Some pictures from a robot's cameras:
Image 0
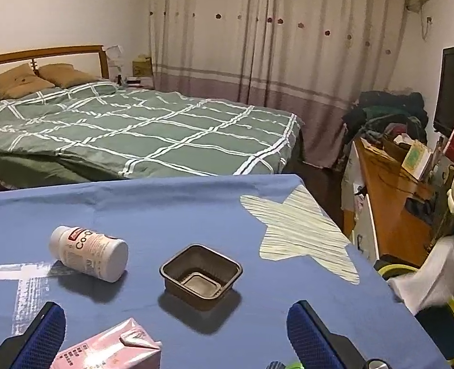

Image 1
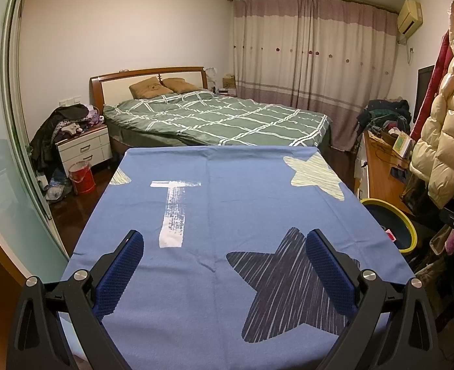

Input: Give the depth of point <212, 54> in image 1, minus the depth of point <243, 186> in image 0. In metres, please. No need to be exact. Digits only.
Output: 2.4
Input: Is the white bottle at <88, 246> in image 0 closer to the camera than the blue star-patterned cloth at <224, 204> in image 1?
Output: yes
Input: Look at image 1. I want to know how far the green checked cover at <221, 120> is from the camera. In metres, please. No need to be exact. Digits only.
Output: 1.6
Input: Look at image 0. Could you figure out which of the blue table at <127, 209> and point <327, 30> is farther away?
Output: point <327, 30>
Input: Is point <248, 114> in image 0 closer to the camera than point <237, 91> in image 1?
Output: yes
